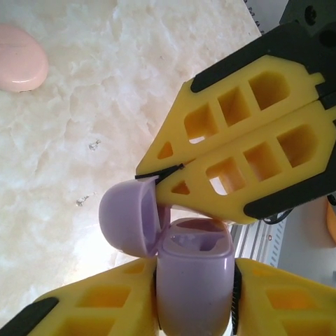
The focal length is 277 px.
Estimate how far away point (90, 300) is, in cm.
7.2
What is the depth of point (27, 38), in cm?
20.8
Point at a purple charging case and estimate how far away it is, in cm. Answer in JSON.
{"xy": [194, 280], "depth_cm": 6.7}
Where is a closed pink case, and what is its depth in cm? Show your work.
Location: (9, 56)
Opposite edges: (13, 26), (13, 91)
Size in pixels = 91 - 26 = 65 px
Real size ~ 4.8 cm
Depth = focal length * real size / size in pixels = 277 * 4.8 / 65 = 20.5 cm
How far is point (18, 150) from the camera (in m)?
0.212
